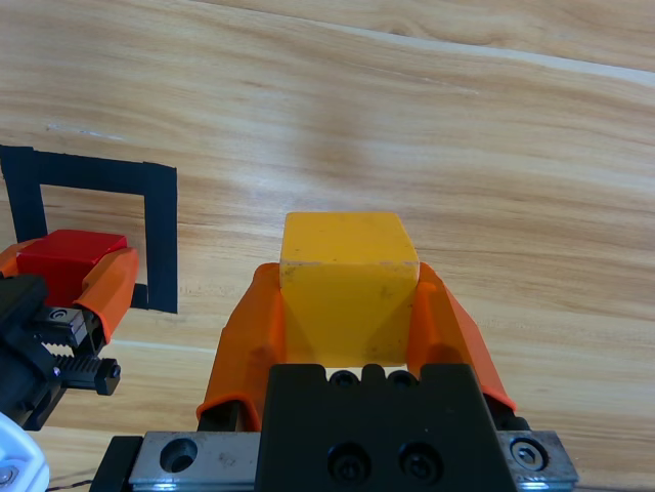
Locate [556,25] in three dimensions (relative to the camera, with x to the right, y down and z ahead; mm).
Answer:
(122, -122, 211)

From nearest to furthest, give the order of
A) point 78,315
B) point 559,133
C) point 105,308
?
1. point 78,315
2. point 105,308
3. point 559,133

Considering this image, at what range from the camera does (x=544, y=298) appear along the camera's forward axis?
0.281 m

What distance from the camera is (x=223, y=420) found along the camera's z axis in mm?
83

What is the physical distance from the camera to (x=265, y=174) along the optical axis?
0.790 ft

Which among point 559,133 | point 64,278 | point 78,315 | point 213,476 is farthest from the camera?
point 559,133

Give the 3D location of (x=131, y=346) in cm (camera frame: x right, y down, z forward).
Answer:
(-14.2, 6.7, 28.9)

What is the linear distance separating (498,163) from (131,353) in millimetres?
282

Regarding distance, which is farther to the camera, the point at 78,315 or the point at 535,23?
the point at 535,23

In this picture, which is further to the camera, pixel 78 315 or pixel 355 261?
pixel 78 315

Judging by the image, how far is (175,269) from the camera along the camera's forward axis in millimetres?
265

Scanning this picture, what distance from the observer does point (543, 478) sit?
7.1 cm

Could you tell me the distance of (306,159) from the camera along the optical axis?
0.780ft

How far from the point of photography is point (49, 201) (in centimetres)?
24.4

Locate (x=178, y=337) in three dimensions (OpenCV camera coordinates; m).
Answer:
(-0.107, 0.059, 0.287)

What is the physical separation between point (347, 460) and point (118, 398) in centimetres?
30.1

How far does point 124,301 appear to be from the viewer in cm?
21.5

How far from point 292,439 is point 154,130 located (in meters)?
0.213

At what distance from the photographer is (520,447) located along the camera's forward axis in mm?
76

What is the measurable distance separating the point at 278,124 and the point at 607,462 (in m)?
0.397

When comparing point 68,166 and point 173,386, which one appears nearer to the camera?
point 68,166

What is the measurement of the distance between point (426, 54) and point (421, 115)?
0.103 feet
